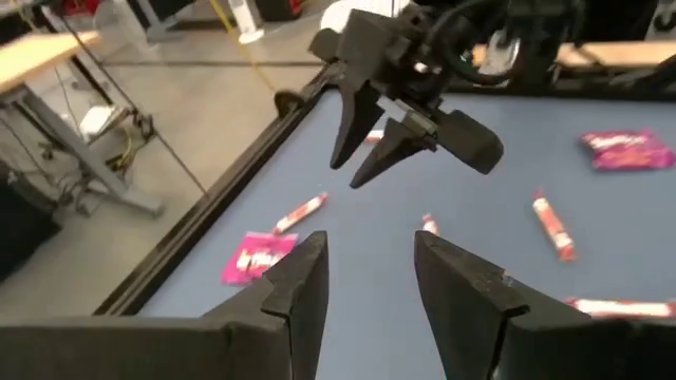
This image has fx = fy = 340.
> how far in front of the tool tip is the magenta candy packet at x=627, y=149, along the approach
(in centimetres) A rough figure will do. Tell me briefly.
Still 30 cm.
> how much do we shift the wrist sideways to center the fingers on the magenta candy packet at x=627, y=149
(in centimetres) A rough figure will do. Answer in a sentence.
It's 33 cm to the right.
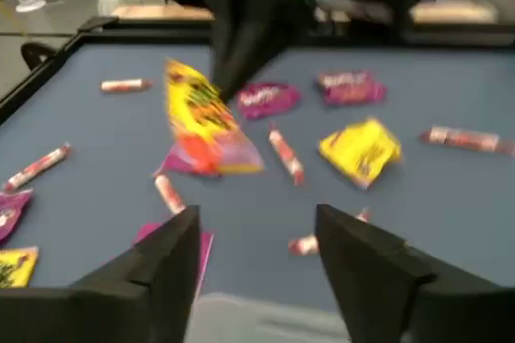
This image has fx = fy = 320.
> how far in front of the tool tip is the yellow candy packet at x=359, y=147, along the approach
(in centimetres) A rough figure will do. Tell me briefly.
Still 22 cm.
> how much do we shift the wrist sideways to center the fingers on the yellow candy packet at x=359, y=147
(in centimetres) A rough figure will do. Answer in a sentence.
It's 13 cm to the right.
